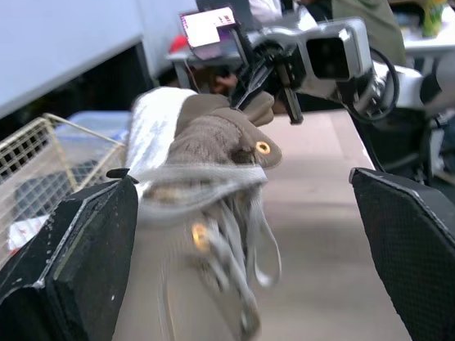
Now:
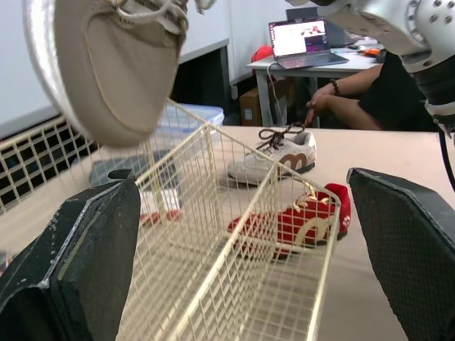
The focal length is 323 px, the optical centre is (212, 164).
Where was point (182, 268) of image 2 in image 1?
hidden
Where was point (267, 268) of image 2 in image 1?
hidden
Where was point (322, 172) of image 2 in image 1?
hidden
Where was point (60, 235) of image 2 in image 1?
on the gripper
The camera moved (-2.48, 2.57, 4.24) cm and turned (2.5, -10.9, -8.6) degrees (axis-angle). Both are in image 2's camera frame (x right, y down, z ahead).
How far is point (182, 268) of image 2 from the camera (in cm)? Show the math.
Same point in image 1: hidden, so can't triangulate
Estimated depth ≈ 39.3 cm
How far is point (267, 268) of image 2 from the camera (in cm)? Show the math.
Same point in image 1: hidden, so can't triangulate
Estimated depth ≈ 37.6 cm
